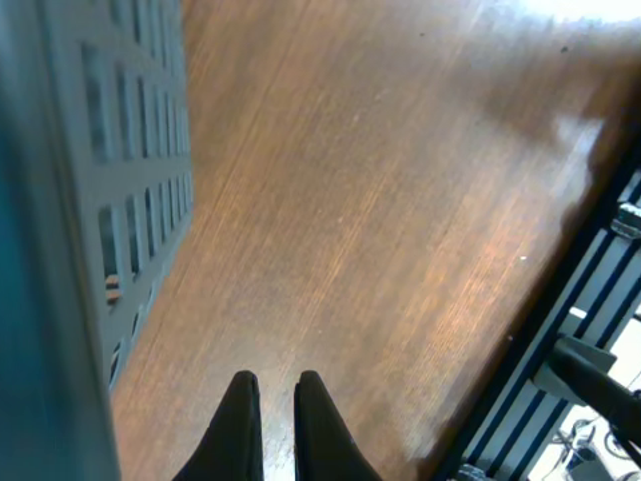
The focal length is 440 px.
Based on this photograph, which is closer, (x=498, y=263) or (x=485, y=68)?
(x=485, y=68)

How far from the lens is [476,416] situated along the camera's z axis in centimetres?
35.3

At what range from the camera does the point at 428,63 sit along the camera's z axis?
0.301 meters

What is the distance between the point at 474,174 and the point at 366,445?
0.770 ft

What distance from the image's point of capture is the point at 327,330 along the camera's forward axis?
0.338 metres

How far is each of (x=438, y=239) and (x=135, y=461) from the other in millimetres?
306

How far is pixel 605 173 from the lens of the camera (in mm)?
327

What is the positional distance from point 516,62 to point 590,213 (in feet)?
0.409

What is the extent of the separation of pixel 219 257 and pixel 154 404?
0.135 metres

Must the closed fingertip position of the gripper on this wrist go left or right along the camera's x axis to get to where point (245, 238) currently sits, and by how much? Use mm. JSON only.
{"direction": "left", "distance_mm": 50}

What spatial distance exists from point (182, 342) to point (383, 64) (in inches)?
9.95

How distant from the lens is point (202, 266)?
32.0 cm

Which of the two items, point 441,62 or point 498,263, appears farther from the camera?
point 498,263

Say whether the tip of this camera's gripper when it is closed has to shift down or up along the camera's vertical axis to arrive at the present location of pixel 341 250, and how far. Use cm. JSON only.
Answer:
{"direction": "up", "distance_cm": 2.6}

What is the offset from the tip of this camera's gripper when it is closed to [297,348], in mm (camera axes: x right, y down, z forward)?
(-12, 50, 245)

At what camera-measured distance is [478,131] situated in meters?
0.314

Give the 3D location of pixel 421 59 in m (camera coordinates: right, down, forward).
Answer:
(0.069, -0.124, 0.300)

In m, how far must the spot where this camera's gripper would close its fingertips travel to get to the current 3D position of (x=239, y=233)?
0.232

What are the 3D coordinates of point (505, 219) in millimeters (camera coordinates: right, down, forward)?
(137, -15, 329)

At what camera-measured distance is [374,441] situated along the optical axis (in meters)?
0.362

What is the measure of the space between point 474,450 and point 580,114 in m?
0.267

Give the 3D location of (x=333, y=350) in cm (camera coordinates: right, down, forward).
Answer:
(1.0, 8.7, 34.2)

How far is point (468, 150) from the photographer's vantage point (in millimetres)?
316

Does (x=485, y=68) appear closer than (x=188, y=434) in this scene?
Yes

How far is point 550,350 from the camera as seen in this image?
0.333m
